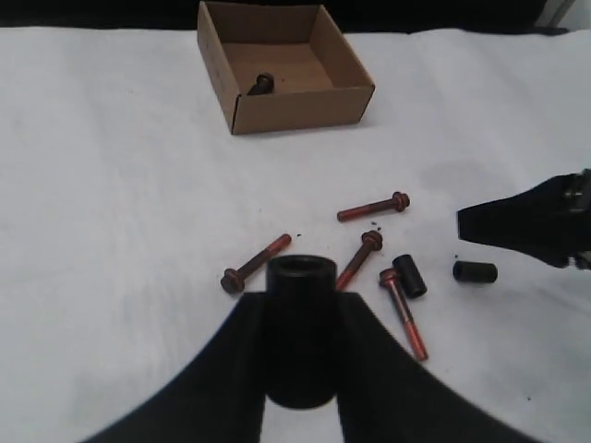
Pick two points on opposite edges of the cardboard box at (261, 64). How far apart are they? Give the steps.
Physical size ≈ 16.0 cm
Edge pixels: (206, 69), (356, 56)
Apparent size = √((356 - 206)² + (69 - 56)²) = 151 px
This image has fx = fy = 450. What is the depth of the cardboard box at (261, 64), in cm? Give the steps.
Distance from the camera = focal length · physical size / apparent size = 450 · 16.0 / 151 = 47.7 cm
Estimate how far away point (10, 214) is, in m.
0.344
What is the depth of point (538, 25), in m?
0.850
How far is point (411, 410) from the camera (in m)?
0.067
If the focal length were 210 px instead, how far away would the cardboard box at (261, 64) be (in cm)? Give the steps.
Distance from the camera = focal length · physical size / apparent size = 210 · 16.0 / 151 = 22.3 cm
